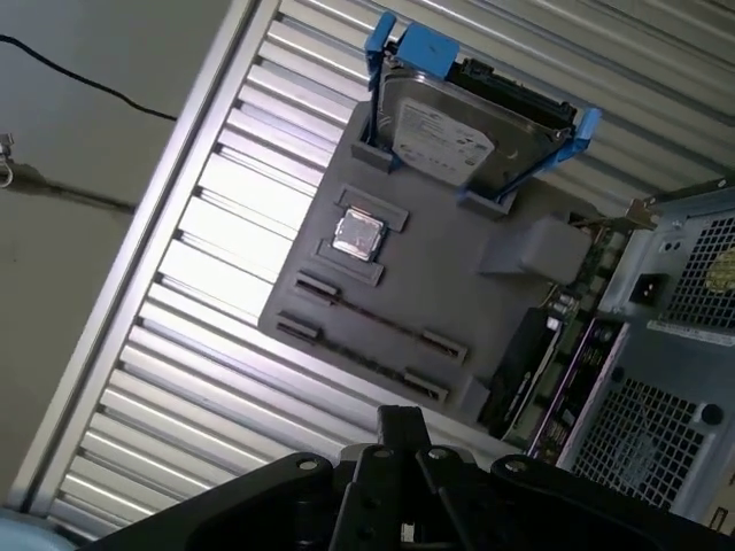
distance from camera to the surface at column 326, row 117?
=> The depth is 37.1cm.
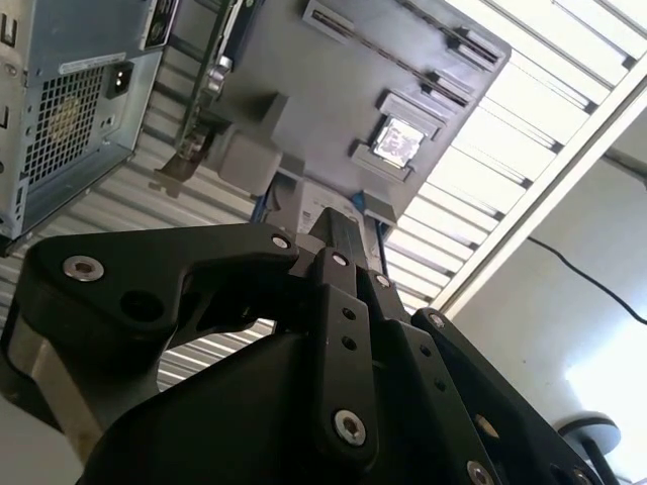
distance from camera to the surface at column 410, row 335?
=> The depth is 9.5cm.
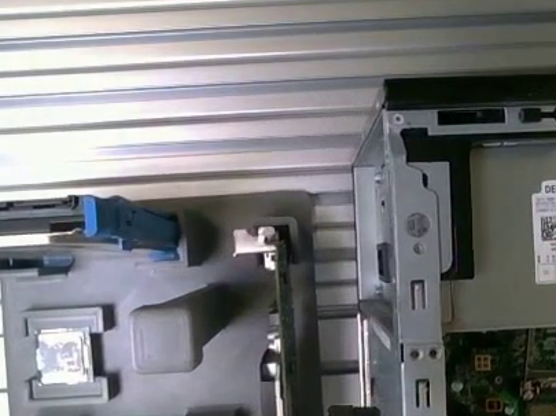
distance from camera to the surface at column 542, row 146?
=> The depth is 21.9cm.
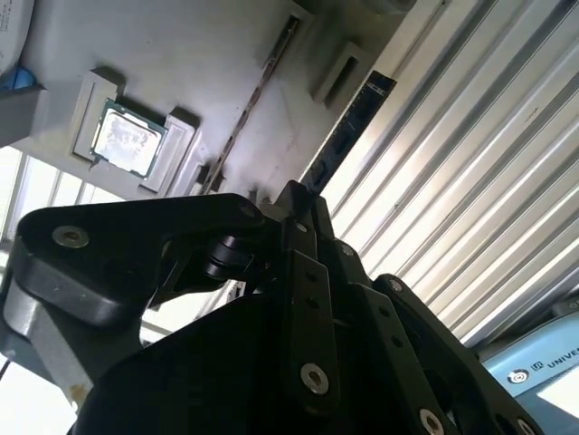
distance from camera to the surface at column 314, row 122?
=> The depth is 22.0cm.
